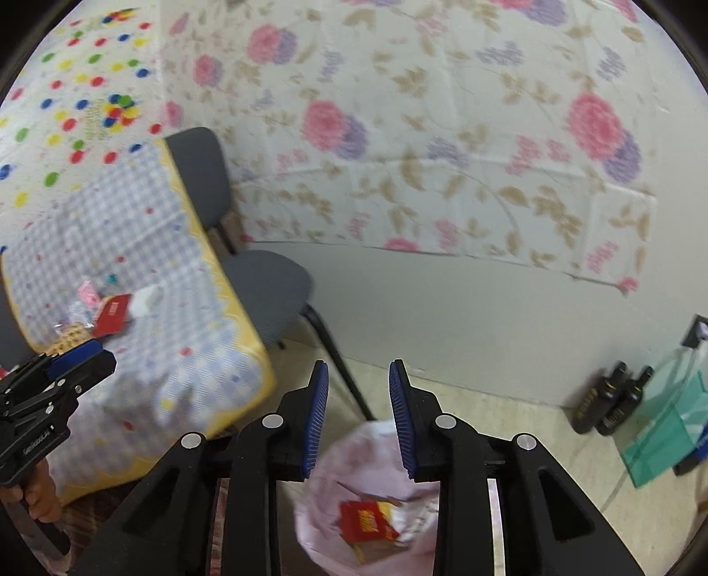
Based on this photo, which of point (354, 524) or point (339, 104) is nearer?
point (354, 524)

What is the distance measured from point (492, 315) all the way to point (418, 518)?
1.400ft

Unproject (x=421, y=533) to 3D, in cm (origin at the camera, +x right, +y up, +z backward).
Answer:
(10.8, -39.1, -32.8)

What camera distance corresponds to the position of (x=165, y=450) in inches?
9.90

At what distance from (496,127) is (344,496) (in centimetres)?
63.9

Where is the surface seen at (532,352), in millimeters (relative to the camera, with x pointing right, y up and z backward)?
(403, -116, -526)

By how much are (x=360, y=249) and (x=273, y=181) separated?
0.913ft

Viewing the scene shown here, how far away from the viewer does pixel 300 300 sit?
0.37 m

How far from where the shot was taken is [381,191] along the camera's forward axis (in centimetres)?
49.5

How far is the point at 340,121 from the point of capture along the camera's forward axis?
43.8 centimetres

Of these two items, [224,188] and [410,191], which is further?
[224,188]

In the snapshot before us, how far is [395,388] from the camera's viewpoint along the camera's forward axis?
0.338ft

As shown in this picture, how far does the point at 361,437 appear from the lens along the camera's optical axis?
0.38 m

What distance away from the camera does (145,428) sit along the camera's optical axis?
9.63 inches

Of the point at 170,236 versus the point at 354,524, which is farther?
the point at 170,236

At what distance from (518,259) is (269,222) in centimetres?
61.0

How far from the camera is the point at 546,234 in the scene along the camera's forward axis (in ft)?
1.25

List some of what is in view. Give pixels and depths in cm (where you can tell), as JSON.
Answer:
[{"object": "grey chair", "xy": [261, 284], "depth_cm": 40.9}, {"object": "red Ultraman box", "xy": [365, 523], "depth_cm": 34.5}, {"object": "pink-lined trash bin", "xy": [328, 496], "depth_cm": 33.4}, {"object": "green bag", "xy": [664, 421]}]
